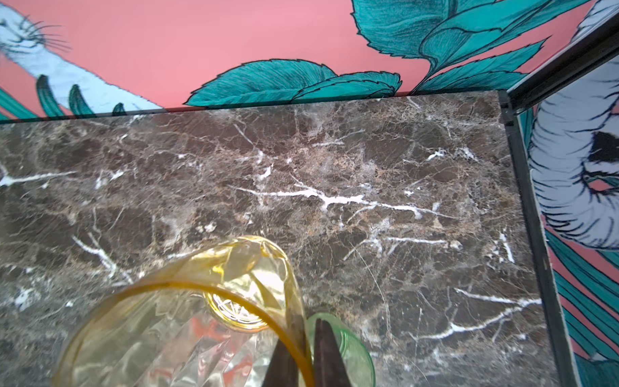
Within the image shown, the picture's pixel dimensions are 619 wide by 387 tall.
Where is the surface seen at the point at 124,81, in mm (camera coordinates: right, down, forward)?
(-249, -141, 305)

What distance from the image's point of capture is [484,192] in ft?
1.114

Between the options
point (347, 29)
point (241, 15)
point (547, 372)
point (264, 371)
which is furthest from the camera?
point (547, 372)

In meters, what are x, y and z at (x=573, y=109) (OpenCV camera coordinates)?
(0.376, -0.112, 0.342)

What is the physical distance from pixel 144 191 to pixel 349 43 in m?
0.336

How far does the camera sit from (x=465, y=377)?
0.292 meters

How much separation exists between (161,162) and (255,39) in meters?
0.210

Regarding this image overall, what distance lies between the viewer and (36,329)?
11.25 inches

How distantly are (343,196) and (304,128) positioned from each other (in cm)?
11.3

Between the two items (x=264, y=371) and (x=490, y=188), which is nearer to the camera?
(x=264, y=371)

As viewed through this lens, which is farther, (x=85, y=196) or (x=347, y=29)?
(x=85, y=196)

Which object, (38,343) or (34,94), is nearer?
(38,343)

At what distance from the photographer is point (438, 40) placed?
294mm

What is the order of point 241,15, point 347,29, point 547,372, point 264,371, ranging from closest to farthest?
point 264,371 → point 241,15 → point 347,29 → point 547,372

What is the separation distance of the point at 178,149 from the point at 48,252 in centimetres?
22.1

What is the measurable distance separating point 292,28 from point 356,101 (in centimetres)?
14.0

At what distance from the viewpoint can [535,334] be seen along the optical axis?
0.998 ft

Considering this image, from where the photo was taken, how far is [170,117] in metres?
0.347

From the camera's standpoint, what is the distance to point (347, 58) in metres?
0.307

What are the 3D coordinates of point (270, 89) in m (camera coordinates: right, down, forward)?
(-0.059, -0.145, 0.349)

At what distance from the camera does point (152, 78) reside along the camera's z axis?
0.307 m

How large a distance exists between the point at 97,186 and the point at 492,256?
572 mm

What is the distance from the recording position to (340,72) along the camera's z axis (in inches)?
12.96
